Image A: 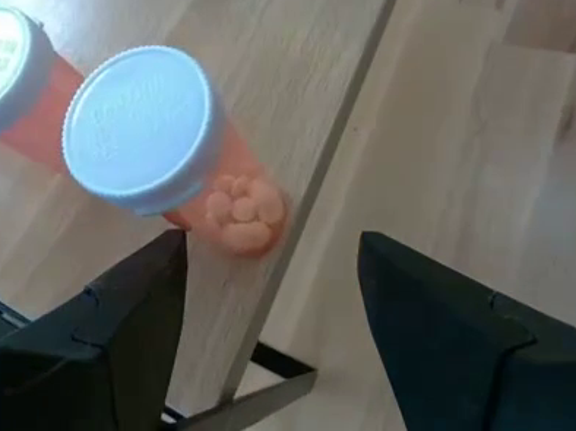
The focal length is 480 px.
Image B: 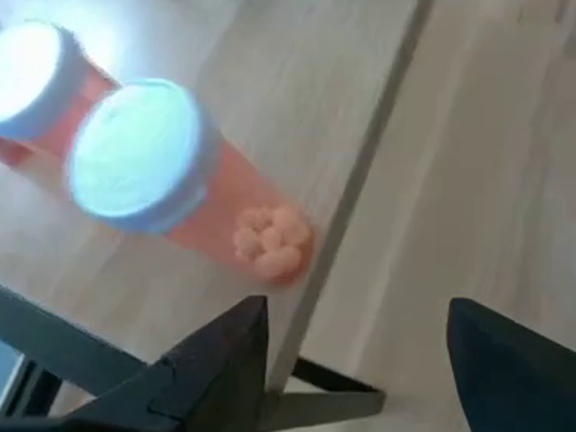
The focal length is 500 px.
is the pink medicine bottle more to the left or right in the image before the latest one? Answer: left
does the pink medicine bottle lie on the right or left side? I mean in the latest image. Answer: left
